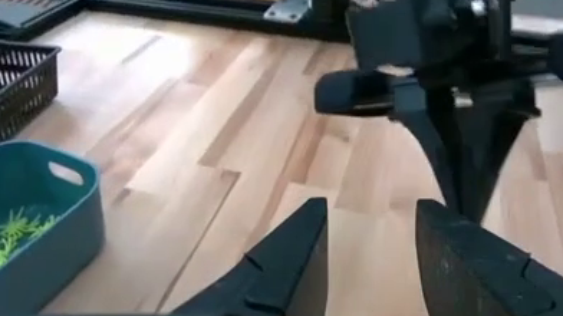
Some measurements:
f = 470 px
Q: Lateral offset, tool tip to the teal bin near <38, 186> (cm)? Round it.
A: 23 left
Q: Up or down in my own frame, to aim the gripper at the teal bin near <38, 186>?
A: down
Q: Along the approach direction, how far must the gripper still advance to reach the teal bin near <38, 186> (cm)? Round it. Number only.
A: 22
